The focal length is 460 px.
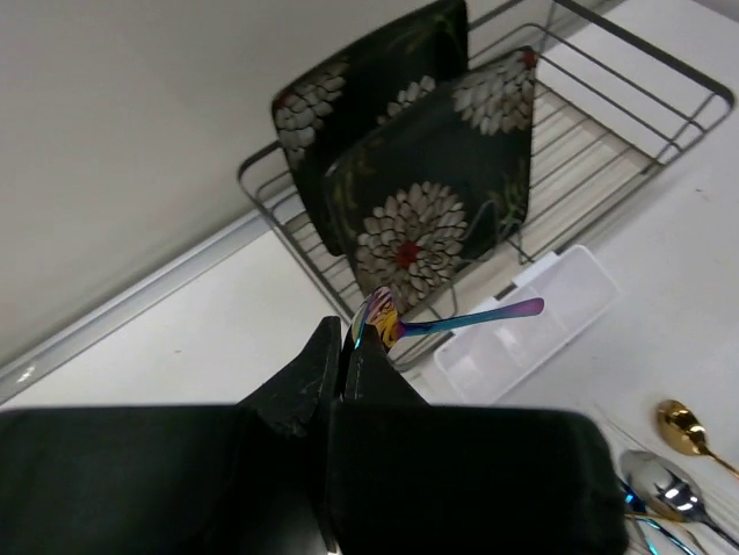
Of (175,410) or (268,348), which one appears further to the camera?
(268,348)

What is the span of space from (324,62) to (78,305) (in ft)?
1.338

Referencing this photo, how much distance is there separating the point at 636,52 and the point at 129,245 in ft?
2.350

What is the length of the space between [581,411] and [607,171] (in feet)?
0.887

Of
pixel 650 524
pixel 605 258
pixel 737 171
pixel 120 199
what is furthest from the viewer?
pixel 737 171

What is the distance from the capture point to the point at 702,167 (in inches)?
21.38

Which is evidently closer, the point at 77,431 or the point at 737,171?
the point at 77,431

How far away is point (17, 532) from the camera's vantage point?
0.029m

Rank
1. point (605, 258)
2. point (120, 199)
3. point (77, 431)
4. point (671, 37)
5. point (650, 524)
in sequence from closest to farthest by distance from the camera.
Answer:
point (77, 431) < point (650, 524) < point (120, 199) < point (605, 258) < point (671, 37)

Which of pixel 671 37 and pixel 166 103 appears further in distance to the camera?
pixel 671 37

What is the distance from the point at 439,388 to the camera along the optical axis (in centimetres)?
45.4

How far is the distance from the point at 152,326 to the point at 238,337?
0.343ft

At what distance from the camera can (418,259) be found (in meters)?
0.424

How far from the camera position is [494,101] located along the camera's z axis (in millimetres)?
357

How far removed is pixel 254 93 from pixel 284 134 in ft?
0.483

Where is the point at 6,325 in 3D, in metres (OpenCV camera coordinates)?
(-0.393, 0.052, 0.486)

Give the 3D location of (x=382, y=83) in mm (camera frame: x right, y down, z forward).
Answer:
(11, -164, 385)

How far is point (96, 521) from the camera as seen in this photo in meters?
0.029

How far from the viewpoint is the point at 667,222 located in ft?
1.688

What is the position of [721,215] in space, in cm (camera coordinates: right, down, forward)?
(39.8, -7.0, 51.2)

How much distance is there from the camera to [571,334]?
33.4cm

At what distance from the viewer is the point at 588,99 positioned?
57.4cm

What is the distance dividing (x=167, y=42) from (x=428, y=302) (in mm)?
324
